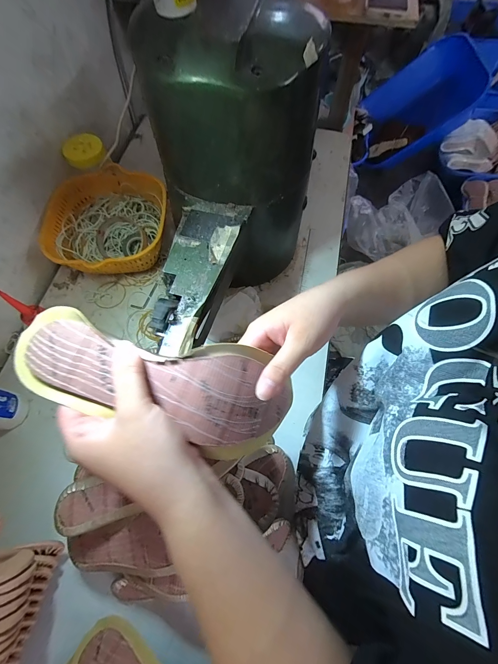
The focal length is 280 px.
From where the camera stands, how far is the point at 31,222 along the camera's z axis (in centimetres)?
47.8

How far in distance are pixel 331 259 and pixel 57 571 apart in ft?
2.07

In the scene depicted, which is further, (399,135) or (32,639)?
(399,135)

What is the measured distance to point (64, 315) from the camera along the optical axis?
0.23 meters

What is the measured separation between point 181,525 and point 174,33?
16.16 inches

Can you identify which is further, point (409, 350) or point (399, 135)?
point (399, 135)

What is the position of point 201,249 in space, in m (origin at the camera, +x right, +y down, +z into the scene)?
(-0.056, -0.098, 0.338)

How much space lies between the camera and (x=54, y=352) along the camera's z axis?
223 mm

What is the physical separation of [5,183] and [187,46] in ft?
1.18

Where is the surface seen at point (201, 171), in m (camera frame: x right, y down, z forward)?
(-0.056, -0.189, 0.333)

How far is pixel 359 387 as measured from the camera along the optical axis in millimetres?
296

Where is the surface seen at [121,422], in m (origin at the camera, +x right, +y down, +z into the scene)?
(-0.087, 0.061, 0.193)

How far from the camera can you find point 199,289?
0.32 metres

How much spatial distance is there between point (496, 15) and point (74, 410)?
296.4cm

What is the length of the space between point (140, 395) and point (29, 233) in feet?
1.48

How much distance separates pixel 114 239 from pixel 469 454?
0.55m

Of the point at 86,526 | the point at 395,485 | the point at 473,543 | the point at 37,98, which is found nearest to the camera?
the point at 473,543

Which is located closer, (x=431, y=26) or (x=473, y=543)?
(x=473, y=543)

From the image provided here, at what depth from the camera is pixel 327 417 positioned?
0.33 m

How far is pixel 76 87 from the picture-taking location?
20.49 inches

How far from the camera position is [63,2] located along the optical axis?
455mm

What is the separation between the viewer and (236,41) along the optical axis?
0.25m

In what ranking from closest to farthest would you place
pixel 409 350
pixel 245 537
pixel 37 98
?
pixel 245 537 → pixel 409 350 → pixel 37 98
